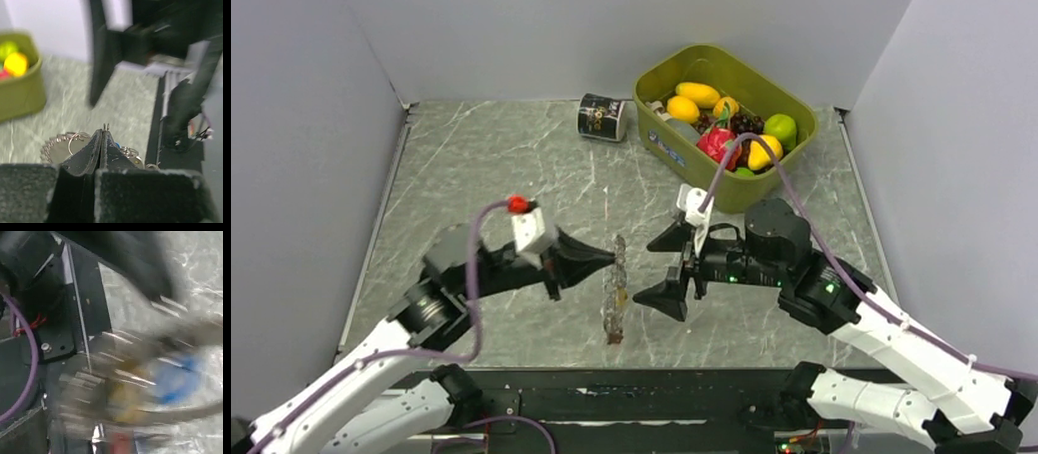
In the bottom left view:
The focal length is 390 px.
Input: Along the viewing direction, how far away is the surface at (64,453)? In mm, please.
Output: approx. 463 mm
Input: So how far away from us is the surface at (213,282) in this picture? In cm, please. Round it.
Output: approx. 53 cm
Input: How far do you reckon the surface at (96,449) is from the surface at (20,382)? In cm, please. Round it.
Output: approx. 14 cm
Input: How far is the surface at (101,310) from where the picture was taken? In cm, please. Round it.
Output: approx. 55 cm
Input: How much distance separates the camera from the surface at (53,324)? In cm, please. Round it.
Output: approx. 55 cm
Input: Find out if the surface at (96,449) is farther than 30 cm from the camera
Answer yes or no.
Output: yes
